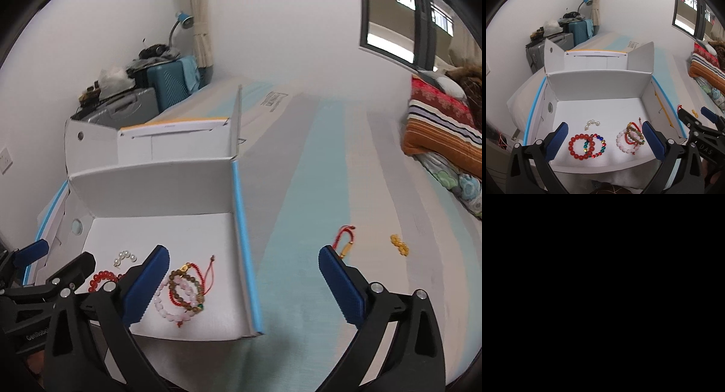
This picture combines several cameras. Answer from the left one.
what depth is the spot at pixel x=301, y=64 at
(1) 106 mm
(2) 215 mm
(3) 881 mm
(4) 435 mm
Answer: 3
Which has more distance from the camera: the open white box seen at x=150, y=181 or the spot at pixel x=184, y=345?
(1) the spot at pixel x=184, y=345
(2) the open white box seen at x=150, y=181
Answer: 2
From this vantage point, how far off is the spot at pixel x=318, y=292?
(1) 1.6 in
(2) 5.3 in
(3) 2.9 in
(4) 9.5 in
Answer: 4
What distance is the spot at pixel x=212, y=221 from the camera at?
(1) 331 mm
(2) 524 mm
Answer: 1
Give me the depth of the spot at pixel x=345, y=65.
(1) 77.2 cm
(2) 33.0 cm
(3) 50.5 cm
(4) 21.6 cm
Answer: 1
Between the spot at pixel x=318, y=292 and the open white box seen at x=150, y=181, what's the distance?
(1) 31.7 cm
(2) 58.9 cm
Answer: 1
